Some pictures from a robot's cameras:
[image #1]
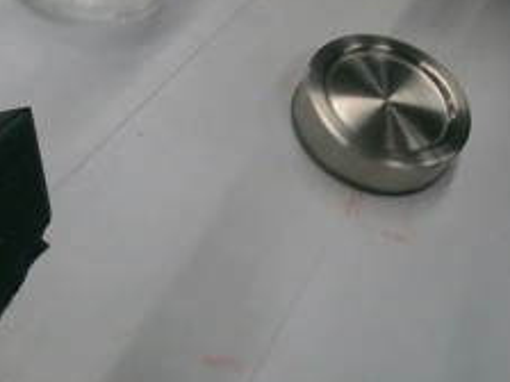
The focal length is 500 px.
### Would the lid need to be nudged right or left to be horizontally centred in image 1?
left

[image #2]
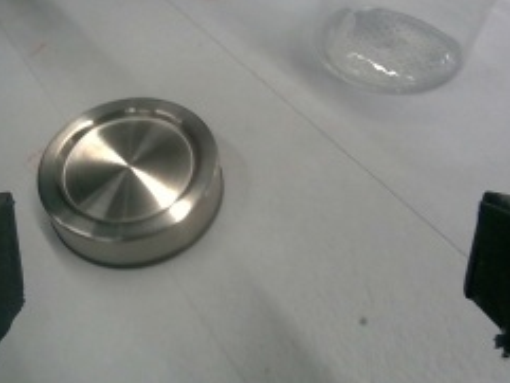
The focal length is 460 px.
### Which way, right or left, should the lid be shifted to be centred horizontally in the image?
right

